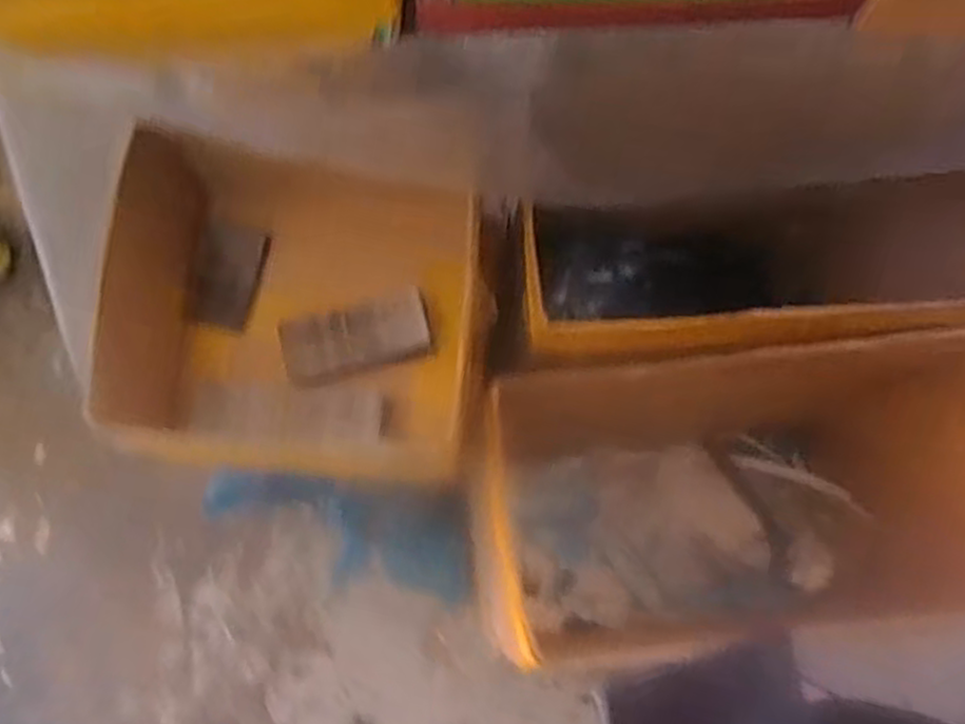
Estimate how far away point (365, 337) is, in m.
0.838
